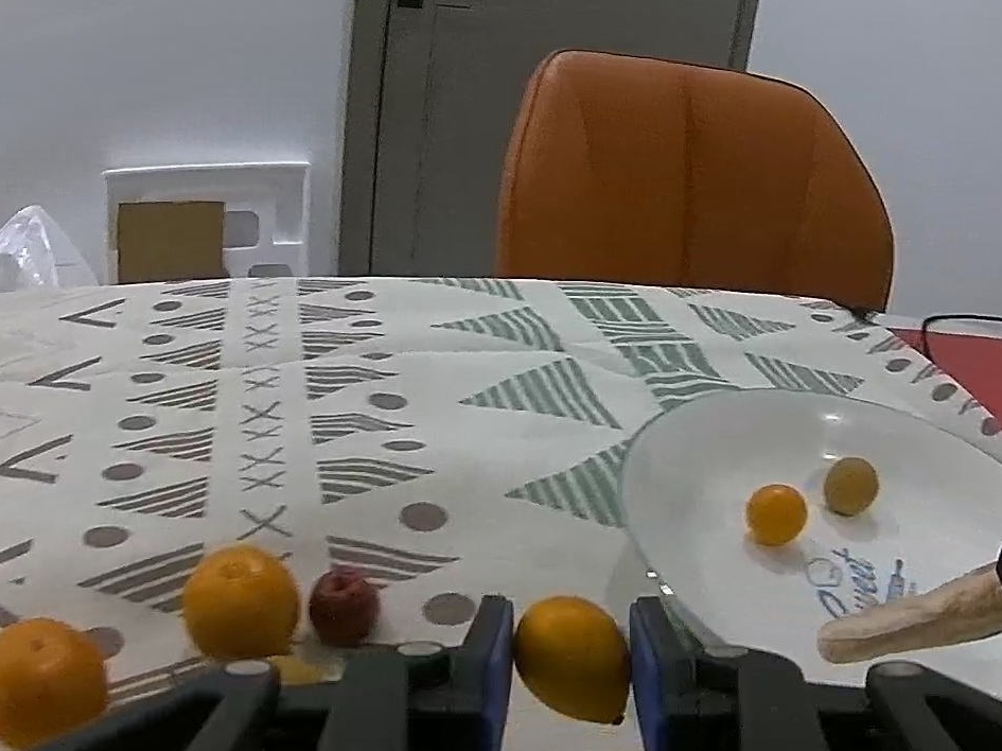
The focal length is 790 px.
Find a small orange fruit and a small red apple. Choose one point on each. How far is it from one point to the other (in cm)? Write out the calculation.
Small orange fruit: at (44, 670), depth ≈ 17.3 cm
Small red apple: at (345, 603), depth ≈ 24.1 cm
Offset in the image plane ≈ 7.3 cm
Depth offset = 24.1 - 17.3 = 6.8 cm
Distance = √(offset in the image plane² + depth offset²) = √(7.3² + 6.8²) = 10.0 cm
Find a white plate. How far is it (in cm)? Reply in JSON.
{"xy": [945, 512], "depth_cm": 33.6}
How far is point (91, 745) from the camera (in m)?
0.07
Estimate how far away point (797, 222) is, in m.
0.85
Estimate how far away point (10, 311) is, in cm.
41.5
